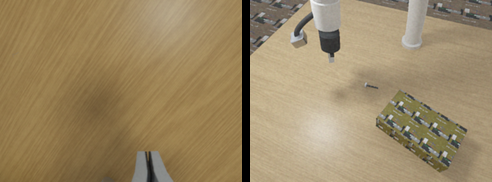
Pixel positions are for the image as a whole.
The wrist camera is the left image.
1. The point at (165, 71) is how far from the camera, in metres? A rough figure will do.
Its depth is about 0.22 metres.
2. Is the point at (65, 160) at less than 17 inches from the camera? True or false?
true
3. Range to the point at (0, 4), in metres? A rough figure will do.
The point at (0, 4) sits about 0.22 metres away.
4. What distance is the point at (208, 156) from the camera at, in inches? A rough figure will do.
It's about 9 inches away.
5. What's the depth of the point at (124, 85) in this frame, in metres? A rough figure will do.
It's about 0.23 metres away.
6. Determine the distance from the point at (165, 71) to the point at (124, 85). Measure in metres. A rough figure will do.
0.05 metres or so.
